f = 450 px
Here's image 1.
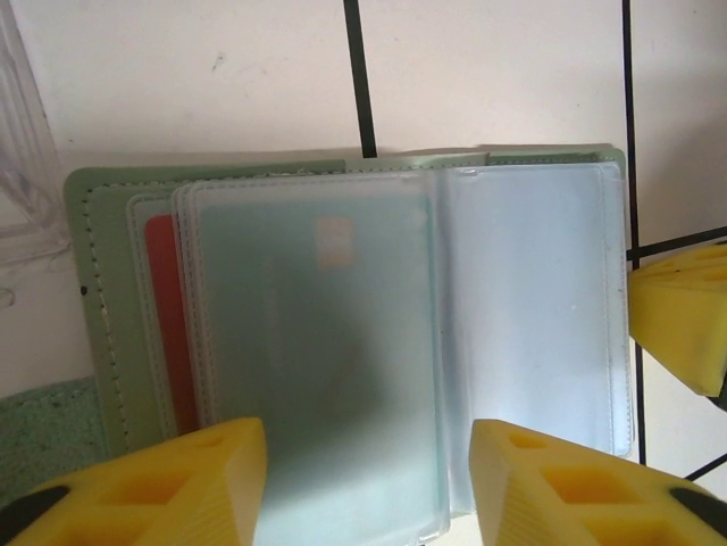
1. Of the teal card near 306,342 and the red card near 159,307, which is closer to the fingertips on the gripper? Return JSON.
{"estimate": "teal card"}
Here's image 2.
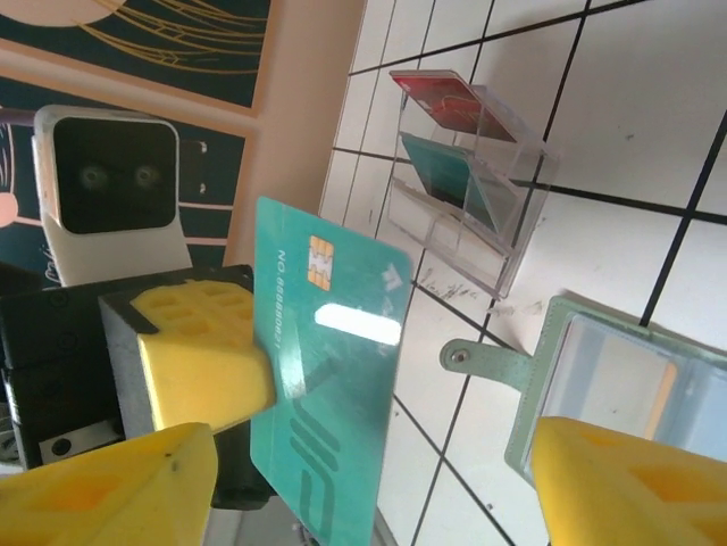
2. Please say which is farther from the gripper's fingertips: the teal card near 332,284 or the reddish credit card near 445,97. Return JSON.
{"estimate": "reddish credit card"}
